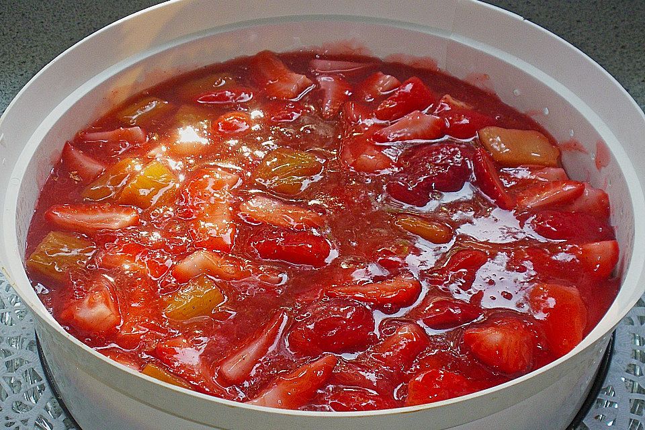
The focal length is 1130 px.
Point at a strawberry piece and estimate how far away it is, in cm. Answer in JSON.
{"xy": [381, 292], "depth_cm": 38.2}
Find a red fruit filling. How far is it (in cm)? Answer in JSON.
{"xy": [320, 236], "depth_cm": 40.3}
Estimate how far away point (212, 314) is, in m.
0.38
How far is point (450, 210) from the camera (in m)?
0.42
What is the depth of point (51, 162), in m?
0.43
